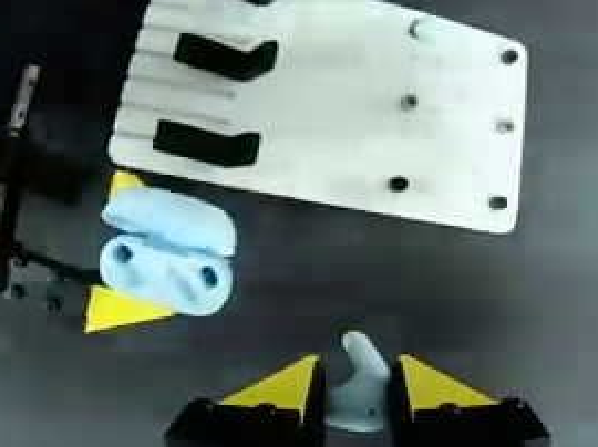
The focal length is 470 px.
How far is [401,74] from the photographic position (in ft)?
1.06

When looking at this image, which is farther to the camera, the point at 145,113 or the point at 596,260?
the point at 596,260

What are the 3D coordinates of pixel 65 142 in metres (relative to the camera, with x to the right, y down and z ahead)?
(-0.169, -0.054, 0.303)

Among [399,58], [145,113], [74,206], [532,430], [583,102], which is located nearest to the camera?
[532,430]

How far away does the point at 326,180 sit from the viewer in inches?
12.39

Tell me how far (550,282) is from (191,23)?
339 mm

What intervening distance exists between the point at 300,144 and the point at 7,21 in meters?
0.26

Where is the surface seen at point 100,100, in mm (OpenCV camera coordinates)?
(-144, -84, 306)

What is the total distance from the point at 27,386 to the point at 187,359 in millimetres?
132

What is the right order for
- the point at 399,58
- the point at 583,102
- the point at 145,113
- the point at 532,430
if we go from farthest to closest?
the point at 583,102, the point at 399,58, the point at 145,113, the point at 532,430

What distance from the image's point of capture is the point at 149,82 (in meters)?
0.30

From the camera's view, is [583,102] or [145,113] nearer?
[145,113]

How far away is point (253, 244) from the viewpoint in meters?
0.31

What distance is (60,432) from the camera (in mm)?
295

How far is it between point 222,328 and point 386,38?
237mm

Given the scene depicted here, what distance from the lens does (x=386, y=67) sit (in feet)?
1.05

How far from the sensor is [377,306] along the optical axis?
321mm

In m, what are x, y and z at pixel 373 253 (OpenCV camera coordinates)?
(0.051, 0.021, 0.322)

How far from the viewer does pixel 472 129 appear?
0.33 m

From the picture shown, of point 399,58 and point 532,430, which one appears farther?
point 399,58

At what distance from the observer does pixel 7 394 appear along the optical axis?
0.29m

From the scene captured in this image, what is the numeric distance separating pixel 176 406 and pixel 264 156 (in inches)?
7.29

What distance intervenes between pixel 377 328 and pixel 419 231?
0.08 meters
